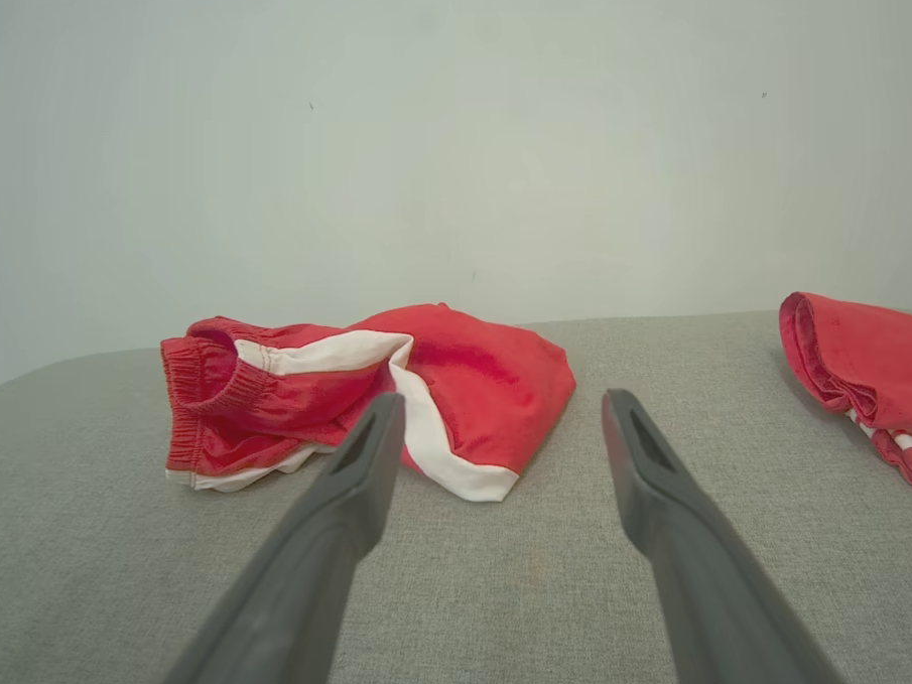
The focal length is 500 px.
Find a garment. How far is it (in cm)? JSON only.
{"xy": [271, 387], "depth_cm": 27.9}
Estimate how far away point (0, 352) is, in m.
0.89
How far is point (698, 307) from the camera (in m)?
0.69
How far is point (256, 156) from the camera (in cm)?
67.8
